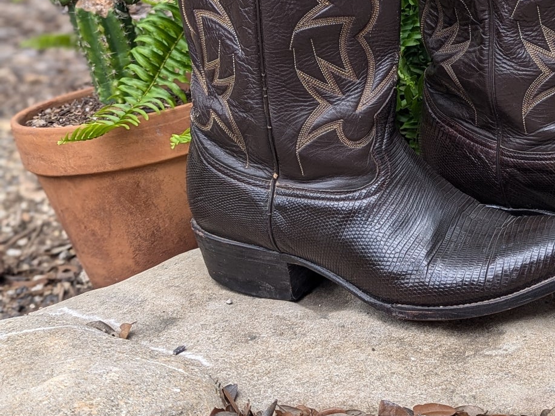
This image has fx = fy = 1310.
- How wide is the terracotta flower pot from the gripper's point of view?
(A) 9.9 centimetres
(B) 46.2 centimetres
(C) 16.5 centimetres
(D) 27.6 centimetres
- C
